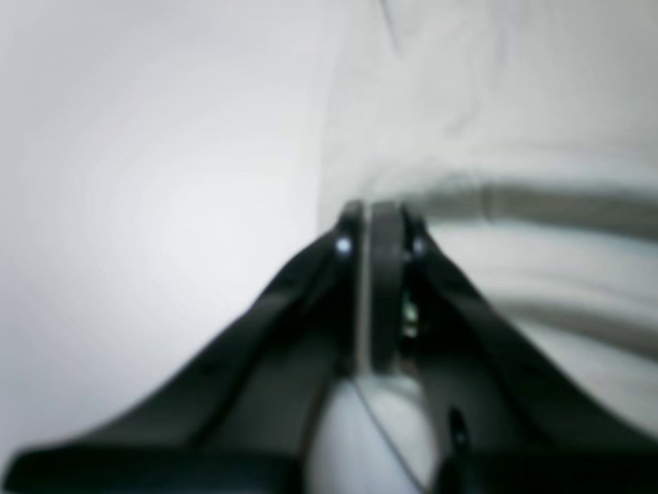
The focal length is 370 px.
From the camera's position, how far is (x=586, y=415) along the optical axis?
0.051 metres

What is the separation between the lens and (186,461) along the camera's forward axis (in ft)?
0.137

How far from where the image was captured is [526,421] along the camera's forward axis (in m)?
0.051

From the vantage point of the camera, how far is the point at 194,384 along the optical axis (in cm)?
6.0

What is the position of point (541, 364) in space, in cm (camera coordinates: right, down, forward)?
(3.7, 2.0, 6.0)

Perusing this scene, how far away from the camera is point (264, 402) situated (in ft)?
0.224

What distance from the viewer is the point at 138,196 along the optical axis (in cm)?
13.8

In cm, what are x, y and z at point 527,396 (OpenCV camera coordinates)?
(3.1, 2.3, 5.4)

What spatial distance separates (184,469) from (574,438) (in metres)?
0.049

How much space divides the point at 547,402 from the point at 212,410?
0.163 ft

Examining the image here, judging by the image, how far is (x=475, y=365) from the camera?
66 mm

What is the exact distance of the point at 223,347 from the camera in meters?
0.068

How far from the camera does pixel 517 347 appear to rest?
64 millimetres

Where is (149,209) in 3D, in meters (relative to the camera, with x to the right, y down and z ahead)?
(-0.061, -0.013, 0.136)
